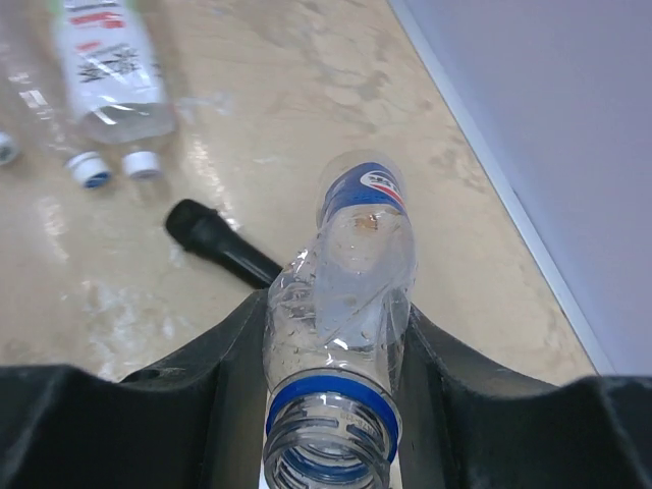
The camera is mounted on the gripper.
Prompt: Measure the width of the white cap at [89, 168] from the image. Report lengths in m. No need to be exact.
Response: 0.03m

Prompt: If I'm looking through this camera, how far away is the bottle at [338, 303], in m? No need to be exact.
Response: 0.12m

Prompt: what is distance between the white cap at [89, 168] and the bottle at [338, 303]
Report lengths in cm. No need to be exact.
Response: 35cm

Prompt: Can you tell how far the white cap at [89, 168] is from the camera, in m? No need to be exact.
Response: 0.37m

